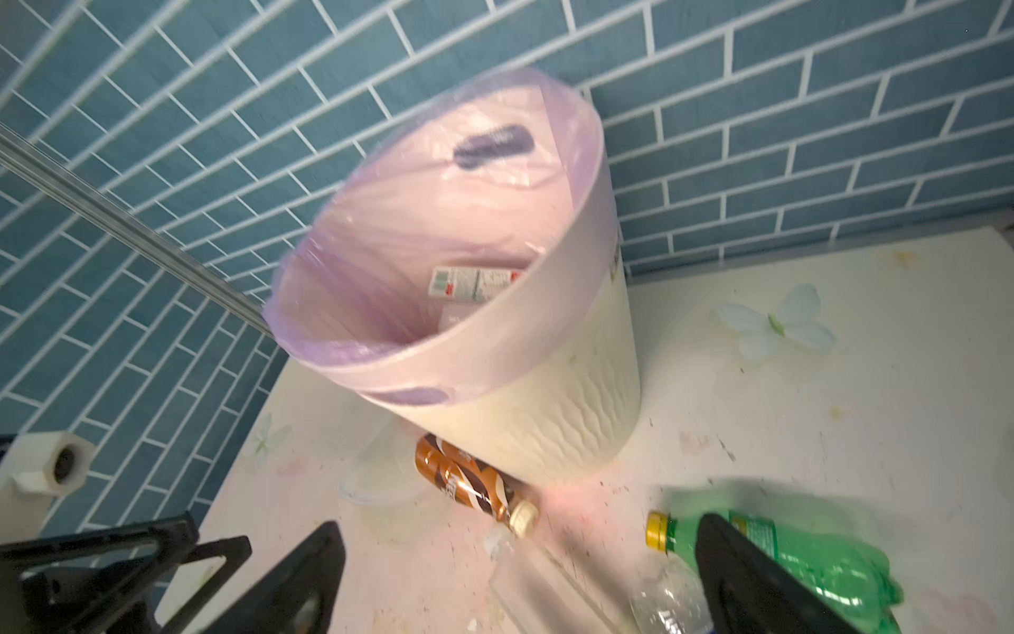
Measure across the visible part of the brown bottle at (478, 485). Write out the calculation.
Real size ≈ 16.1 cm
Edges: (416, 451), (537, 519)
Apparent size = √((537 - 416)² + (519 - 451)²) = 139 px
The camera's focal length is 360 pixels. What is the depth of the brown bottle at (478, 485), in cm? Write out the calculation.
Distance from the camera = focal length × real size / apparent size = 360 × 16.1 / 139 = 41.7 cm
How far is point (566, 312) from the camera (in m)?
0.207
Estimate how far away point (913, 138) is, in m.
0.357
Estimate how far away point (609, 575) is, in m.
0.350
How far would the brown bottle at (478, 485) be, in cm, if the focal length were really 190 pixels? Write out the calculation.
Distance from the camera = focal length × real size / apparent size = 190 × 16.1 / 139 = 22.0 cm
